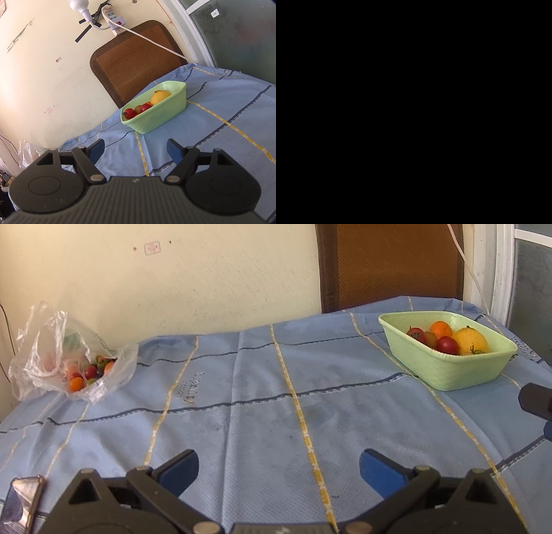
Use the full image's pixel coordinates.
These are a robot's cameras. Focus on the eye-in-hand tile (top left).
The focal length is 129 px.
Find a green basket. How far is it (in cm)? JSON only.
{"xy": [160, 117], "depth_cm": 27.8}
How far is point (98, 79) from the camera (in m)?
0.53
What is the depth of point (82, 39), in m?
0.49
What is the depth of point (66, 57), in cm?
50.6
